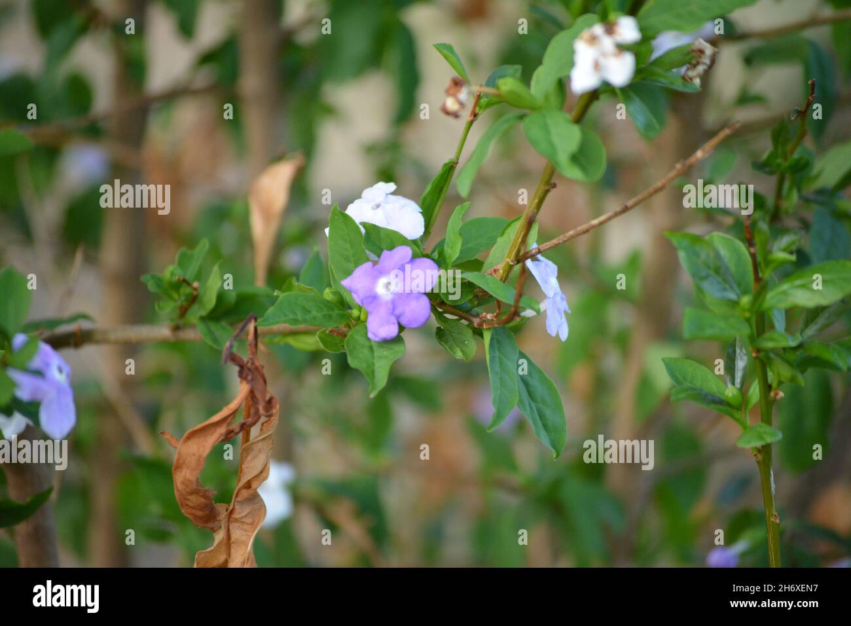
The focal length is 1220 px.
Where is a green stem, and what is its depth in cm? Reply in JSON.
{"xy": [768, 458], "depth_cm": 43.7}
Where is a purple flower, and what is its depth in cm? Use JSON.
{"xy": [46, 387], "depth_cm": 45.8}
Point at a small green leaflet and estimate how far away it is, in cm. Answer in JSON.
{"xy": [542, 406], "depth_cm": 43.3}
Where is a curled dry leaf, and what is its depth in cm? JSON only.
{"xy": [251, 466], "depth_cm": 43.4}
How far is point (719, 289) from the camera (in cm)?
42.0
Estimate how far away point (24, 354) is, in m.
0.444
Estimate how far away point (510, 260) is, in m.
0.416
